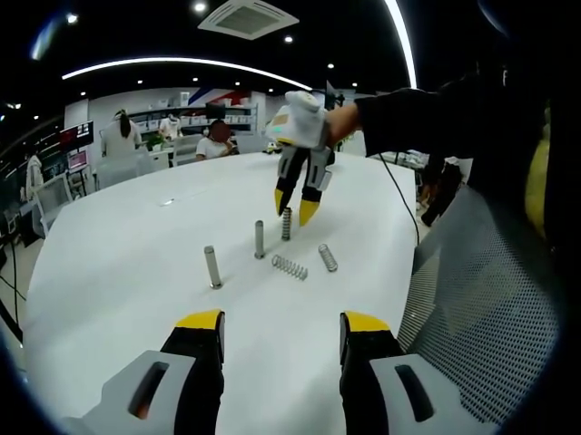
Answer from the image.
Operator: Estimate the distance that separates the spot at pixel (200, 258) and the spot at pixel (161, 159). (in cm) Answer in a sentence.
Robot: The segment joining the spot at pixel (200, 258) and the spot at pixel (161, 159) has a length of 284.9 cm.
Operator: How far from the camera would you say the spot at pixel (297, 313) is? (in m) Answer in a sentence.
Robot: Looking through the camera, the spot at pixel (297, 313) is about 0.199 m away.
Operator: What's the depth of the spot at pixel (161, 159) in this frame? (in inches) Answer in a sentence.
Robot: The z-distance from the camera to the spot at pixel (161, 159) is 90.2 in.
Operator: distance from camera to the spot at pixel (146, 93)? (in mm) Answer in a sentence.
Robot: In camera coordinates, the spot at pixel (146, 93) has a depth of 3129 mm.
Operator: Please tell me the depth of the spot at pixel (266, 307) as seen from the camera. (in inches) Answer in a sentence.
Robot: The z-distance from the camera to the spot at pixel (266, 307) is 8.0 in.
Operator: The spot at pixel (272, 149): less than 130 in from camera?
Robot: Yes
